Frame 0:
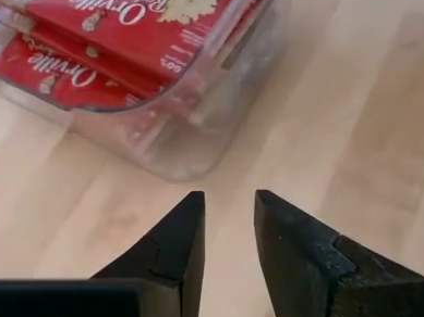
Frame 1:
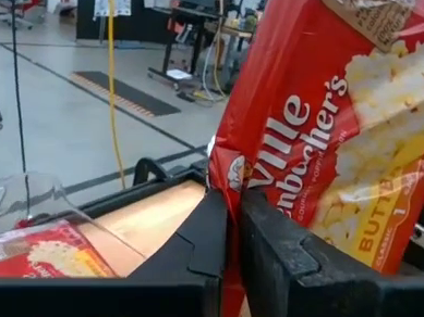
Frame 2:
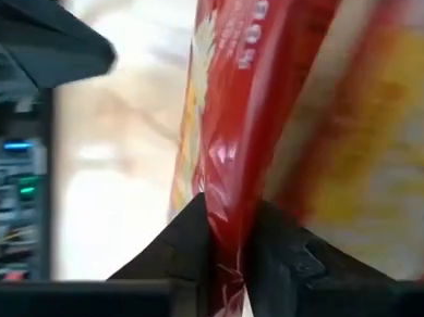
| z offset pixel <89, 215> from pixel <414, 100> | 32.3 centimeters. |
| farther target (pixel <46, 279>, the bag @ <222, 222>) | Pixel <46, 279>. |
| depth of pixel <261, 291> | 8.5 centimeters. |
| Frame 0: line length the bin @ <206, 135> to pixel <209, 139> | 0.4 centimeters. |
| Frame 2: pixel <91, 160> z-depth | 40.7 centimeters. |
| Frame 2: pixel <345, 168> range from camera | 12.4 centimeters. |
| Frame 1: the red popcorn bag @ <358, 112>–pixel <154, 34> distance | 587.8 centimeters. |
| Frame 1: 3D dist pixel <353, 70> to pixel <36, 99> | 342.4 centimeters. |
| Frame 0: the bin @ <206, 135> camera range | 23.8 centimeters. |
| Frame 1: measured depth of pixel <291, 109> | 10.5 centimeters. |
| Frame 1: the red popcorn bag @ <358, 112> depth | 11.5 centimeters. |
